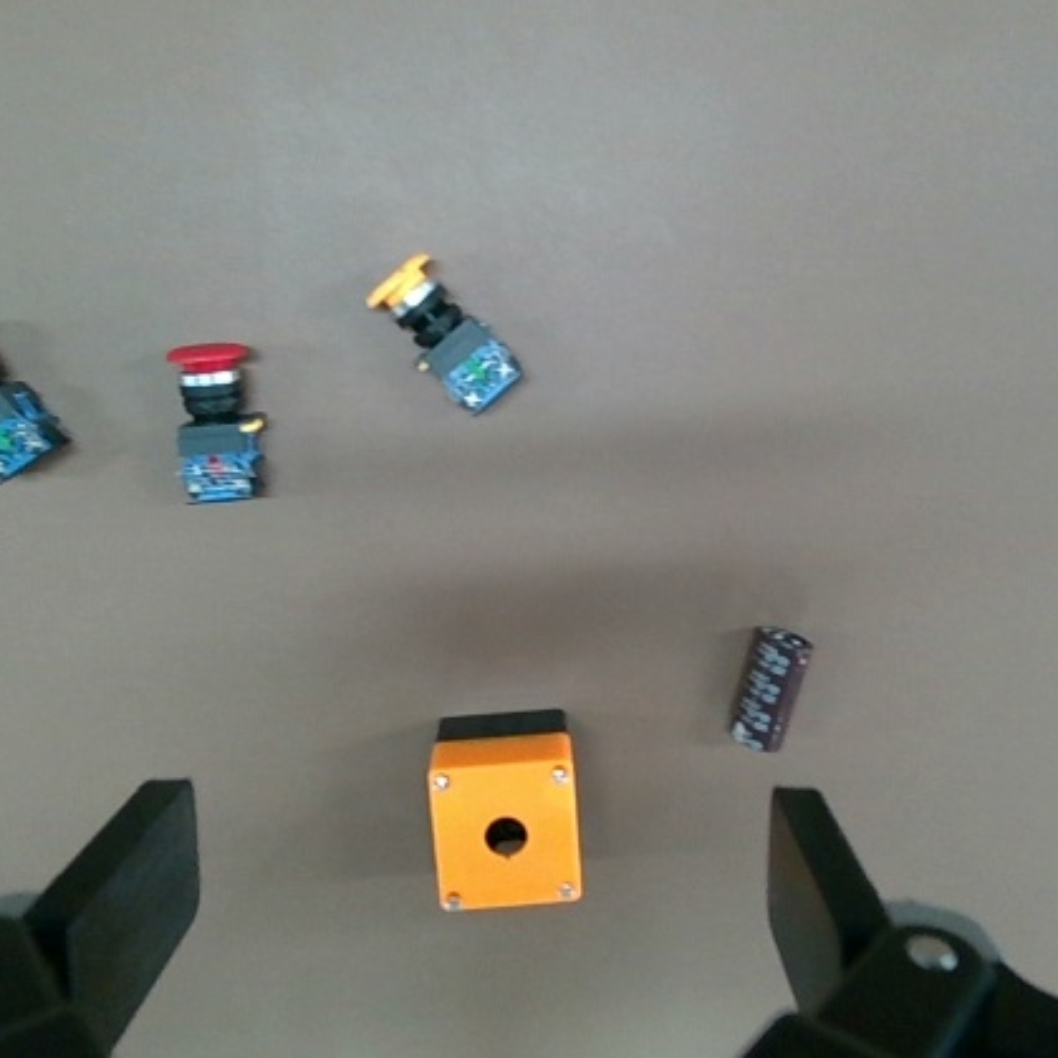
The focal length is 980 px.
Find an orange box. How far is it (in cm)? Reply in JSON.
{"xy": [503, 778], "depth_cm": 48.8}
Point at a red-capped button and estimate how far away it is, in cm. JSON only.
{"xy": [205, 357], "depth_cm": 47.7}
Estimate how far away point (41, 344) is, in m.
0.501
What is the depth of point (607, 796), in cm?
55.8
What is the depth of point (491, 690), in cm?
54.3
